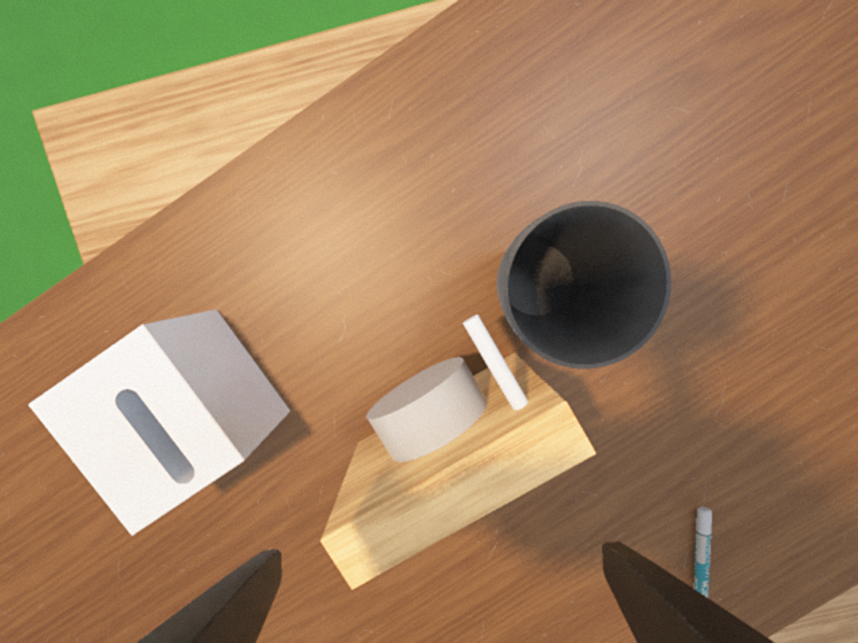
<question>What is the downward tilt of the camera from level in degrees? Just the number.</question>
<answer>84</answer>
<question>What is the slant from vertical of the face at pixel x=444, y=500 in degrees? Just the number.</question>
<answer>90</answer>
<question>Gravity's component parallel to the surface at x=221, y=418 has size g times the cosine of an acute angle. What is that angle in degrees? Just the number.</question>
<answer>1</answer>
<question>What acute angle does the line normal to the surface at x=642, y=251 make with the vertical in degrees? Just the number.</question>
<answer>86</answer>
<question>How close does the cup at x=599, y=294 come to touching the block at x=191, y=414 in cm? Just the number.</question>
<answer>12.5</answer>
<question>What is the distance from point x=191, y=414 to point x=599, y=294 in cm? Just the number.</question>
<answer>19.1</answer>
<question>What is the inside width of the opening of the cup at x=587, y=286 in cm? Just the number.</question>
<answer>5.9</answer>
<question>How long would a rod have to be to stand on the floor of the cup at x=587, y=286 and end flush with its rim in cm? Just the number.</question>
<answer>8.3</answer>
